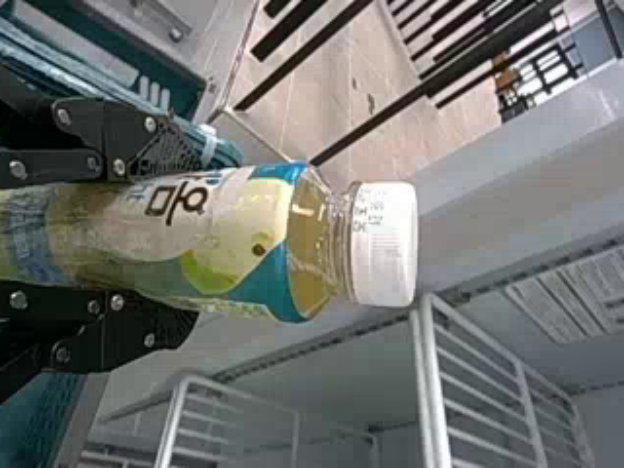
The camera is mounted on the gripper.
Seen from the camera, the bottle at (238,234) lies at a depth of 0.13 meters.
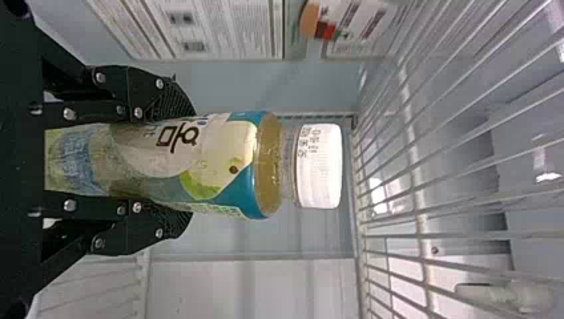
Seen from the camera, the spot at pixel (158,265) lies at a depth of 0.37 meters.
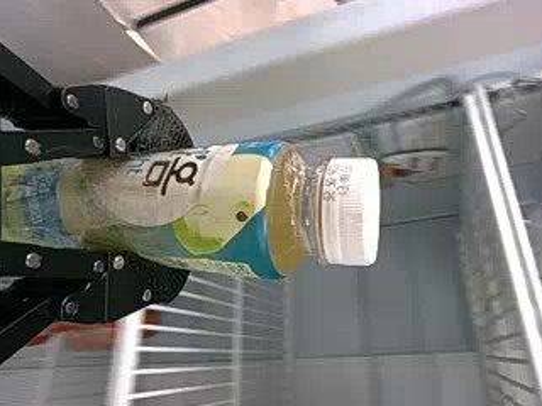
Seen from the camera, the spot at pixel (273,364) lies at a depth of 0.53 meters.
